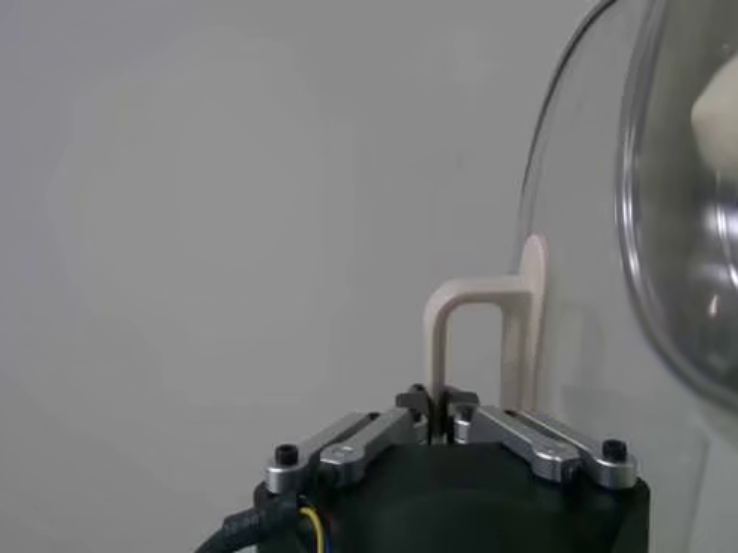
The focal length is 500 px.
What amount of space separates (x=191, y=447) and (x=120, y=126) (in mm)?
362

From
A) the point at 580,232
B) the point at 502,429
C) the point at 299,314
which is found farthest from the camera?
the point at 299,314

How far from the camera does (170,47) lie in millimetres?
523

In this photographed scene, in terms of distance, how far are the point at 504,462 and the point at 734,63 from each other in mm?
282

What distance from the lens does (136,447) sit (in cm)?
59.3

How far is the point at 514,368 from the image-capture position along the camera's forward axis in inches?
9.36

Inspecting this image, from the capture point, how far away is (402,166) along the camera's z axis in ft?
1.706

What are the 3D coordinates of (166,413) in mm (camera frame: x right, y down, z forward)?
(-232, 158, 583)

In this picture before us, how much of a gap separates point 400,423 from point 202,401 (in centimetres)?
44.4

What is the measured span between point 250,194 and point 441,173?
0.203m

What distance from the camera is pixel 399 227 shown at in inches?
20.90

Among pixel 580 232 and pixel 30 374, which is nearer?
pixel 580 232

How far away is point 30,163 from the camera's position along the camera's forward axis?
55.4cm

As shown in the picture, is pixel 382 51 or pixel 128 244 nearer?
pixel 382 51

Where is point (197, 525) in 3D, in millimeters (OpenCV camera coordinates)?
(-205, 299, 604)

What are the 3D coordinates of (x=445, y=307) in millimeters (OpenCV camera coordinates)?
(36, 15, 231)

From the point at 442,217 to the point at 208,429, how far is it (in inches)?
14.18

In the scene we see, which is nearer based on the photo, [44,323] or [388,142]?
[388,142]

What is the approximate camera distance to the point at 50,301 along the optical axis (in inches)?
22.62

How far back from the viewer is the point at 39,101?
54.3 centimetres

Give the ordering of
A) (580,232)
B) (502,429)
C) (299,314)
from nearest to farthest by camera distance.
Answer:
(502,429), (580,232), (299,314)

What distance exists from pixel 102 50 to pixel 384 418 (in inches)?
20.59

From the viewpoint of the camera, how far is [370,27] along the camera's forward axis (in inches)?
19.74
